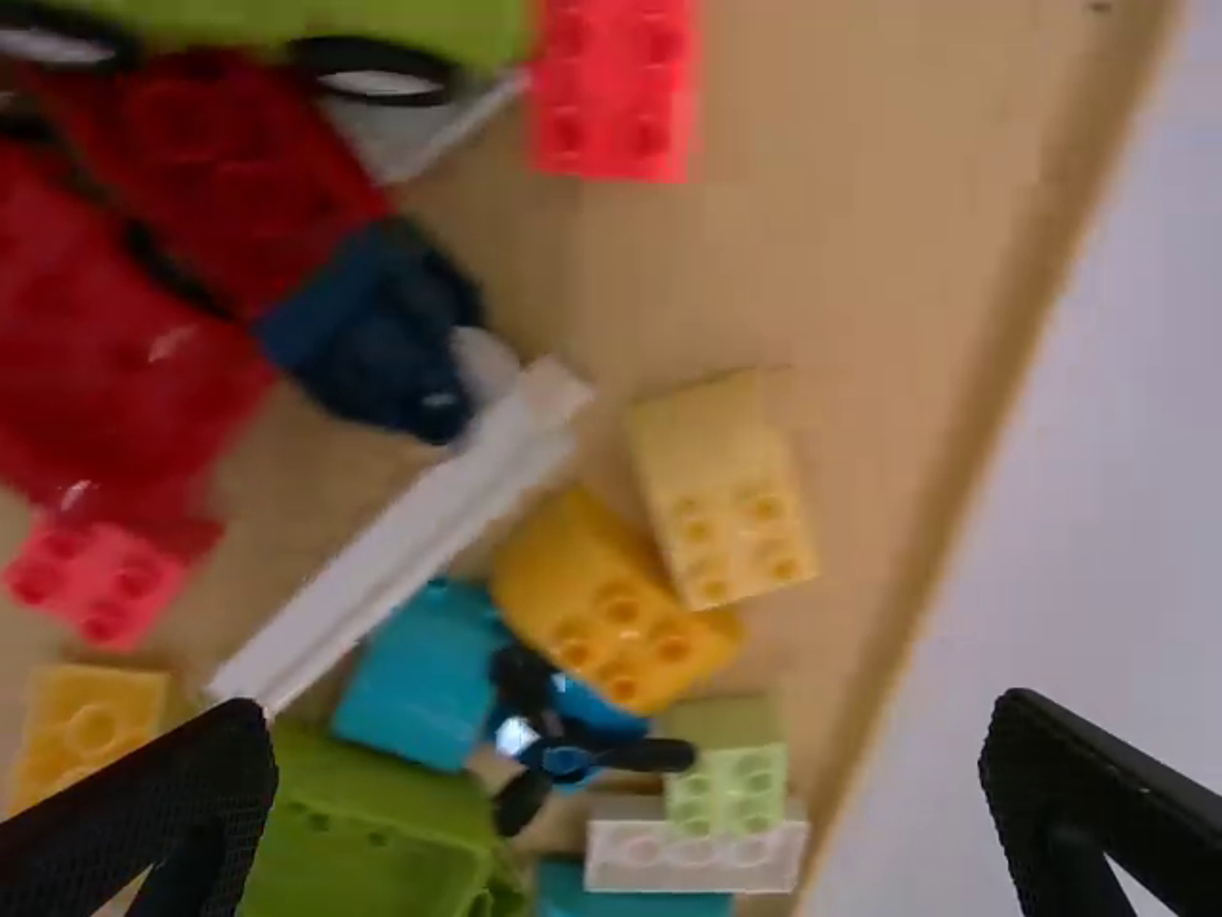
Which direction, left or right, would you tug the white bar located at (x=400, y=537) to get it farther from the middle of the image?
left
After rotating the picture a whole turn, is the orange-yellow curved block located at (x=610, y=600) on the right or left of the white bar located at (x=400, y=537)?
right
